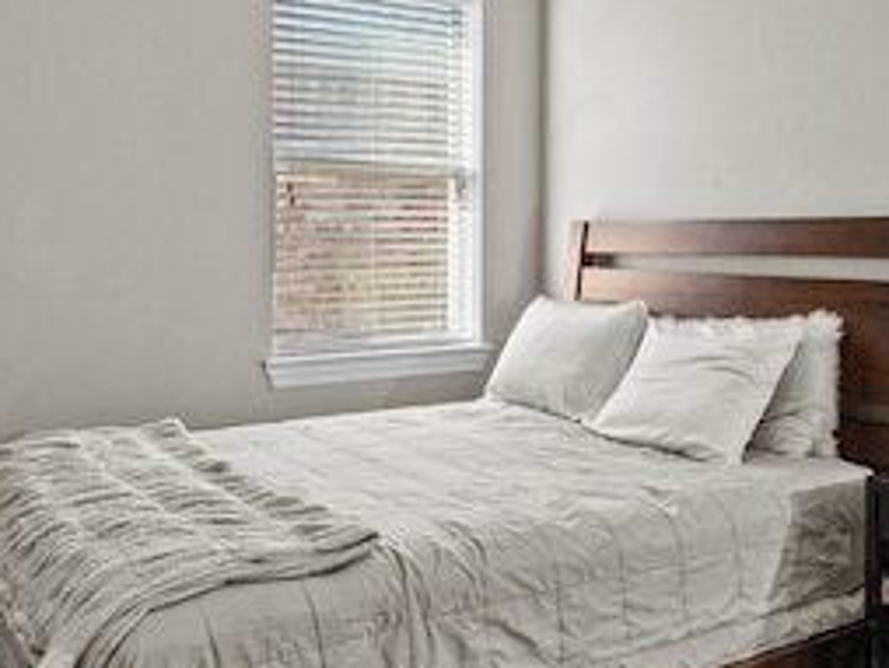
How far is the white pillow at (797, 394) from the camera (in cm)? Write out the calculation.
Edge pixels: (810, 313), (800, 458)
Real size ~ 38.5 cm
Apparent size = sqrt((810 - 800)**2 + (458 - 313)**2) = 145 px
Focal length ~ 1100 px
Distance = focal length * real size / apparent size = 1100 * 38.5 / 145 = 292.1 cm
